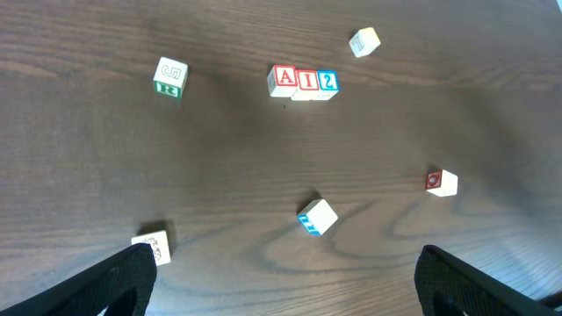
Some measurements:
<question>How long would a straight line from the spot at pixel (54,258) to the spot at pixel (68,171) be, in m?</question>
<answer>About 0.082 m apart.</answer>
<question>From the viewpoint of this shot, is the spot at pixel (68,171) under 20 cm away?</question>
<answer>no</answer>
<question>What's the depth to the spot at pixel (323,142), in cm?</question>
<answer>Its depth is about 39.2 cm.</answer>
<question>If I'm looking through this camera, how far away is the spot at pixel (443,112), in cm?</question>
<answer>Somewhere near 49.1 cm.</answer>
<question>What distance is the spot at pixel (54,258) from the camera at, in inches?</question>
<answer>I'd say 10.3 in.</answer>
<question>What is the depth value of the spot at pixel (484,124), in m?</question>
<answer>Approximately 0.522 m.</answer>
